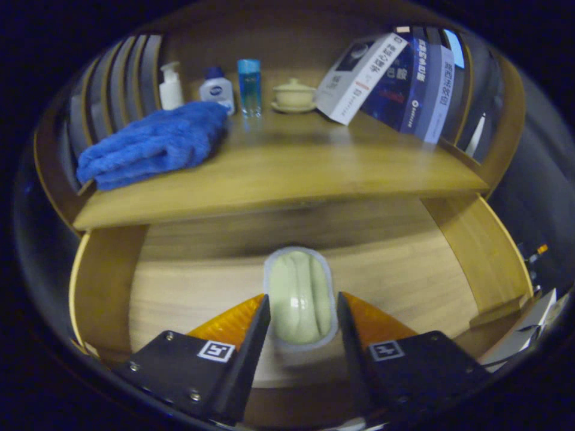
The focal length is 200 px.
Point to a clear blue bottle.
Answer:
(250, 87)

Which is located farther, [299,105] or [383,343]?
[299,105]

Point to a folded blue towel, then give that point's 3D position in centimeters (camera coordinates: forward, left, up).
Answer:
[153,146], at (13.9, 12.6, 7.3)

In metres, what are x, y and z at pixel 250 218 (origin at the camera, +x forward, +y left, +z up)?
(0.277, 0.053, -0.004)

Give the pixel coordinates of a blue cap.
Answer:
(215, 73)

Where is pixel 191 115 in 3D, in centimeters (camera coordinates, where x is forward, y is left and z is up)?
(16.0, 10.1, 11.8)

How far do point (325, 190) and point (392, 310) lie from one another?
0.168 meters

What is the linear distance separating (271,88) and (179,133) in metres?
0.310

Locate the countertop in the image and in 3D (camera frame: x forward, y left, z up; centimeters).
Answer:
[308, 171], at (17.1, -1.8, 4.5)

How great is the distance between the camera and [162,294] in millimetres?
189

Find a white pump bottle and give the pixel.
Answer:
(171, 87)

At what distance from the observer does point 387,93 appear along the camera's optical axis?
0.853 ft

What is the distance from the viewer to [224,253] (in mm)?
235

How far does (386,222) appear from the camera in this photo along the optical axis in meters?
0.268

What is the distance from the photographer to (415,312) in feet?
0.536

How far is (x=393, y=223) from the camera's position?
0.266 metres

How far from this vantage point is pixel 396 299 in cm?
18.0

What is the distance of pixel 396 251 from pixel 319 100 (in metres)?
0.337

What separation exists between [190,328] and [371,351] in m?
0.193

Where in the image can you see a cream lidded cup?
(294, 96)

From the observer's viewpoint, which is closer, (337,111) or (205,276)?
(205,276)

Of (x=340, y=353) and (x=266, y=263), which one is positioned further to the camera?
(x=266, y=263)

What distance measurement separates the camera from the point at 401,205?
29.5cm
